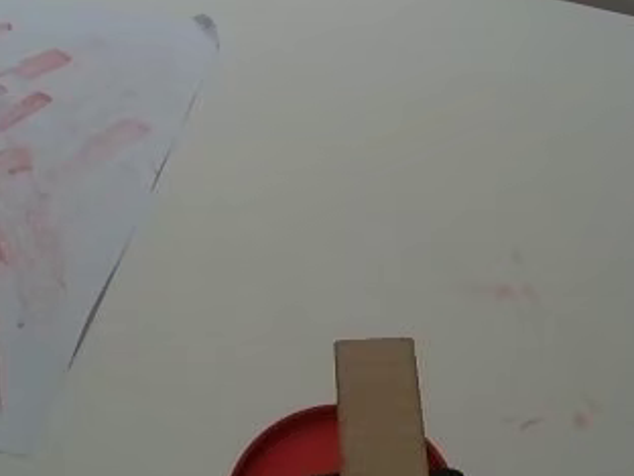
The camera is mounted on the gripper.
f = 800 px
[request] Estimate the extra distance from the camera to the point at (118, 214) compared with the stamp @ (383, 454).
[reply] About 0.133 m.
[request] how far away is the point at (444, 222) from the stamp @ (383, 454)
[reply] About 0.145 m.
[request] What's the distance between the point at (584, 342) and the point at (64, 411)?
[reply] About 0.172 m.
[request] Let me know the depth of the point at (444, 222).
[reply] About 0.291 m.
